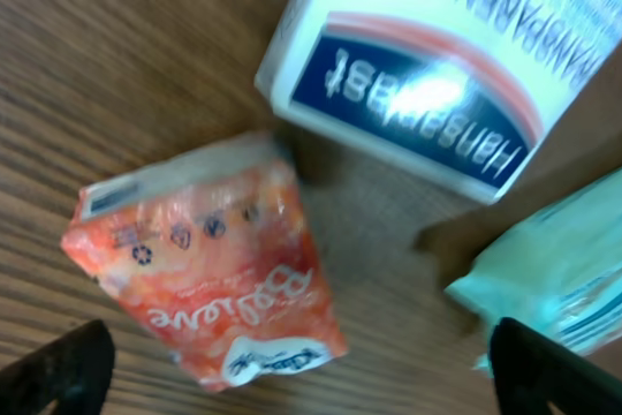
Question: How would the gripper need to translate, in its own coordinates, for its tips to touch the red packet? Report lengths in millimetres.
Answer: 25 mm to the left, then 29 mm up, then 1 mm forward.

